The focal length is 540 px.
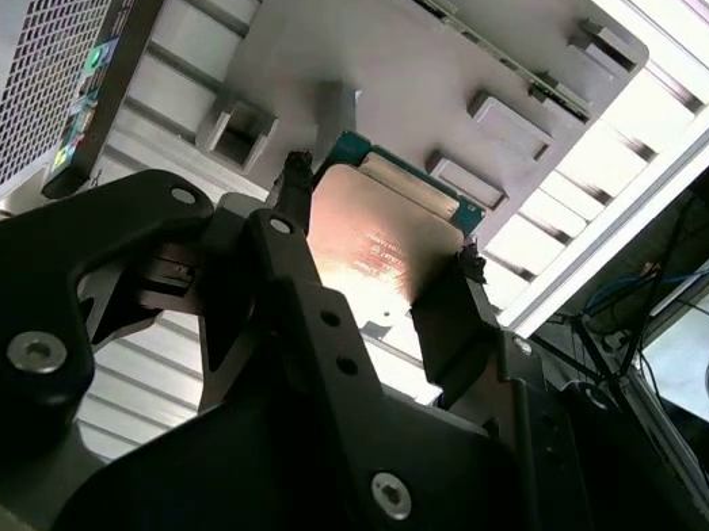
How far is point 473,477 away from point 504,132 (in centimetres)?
30.4

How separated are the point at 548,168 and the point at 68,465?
0.365 m

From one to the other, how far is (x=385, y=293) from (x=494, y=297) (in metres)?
0.304

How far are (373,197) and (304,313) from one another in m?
0.061

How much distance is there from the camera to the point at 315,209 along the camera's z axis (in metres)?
0.139

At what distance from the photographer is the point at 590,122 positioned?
1.140 feet

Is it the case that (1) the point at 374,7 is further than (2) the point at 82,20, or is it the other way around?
(1) the point at 374,7

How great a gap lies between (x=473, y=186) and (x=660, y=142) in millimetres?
132

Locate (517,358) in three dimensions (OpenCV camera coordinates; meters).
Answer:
(0.034, 0.019, 0.114)

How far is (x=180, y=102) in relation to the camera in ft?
1.152

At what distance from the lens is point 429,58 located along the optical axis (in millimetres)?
335

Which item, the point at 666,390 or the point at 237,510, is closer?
the point at 237,510

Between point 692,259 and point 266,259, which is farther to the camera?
point 692,259

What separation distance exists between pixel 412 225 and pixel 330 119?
0.181m

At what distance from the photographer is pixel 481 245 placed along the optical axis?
1.335ft

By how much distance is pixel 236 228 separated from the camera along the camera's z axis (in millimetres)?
111

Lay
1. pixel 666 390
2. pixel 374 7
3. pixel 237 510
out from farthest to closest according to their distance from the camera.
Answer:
pixel 666 390 > pixel 374 7 > pixel 237 510

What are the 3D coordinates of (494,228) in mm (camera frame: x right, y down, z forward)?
(102, -27, 399)

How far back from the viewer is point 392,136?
360 mm

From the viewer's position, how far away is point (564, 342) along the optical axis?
1.437 metres

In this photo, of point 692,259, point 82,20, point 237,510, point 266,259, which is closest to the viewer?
point 237,510

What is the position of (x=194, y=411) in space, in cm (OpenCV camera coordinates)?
(-15.2, 13.9, 50.6)

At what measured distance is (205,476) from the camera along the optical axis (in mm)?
62
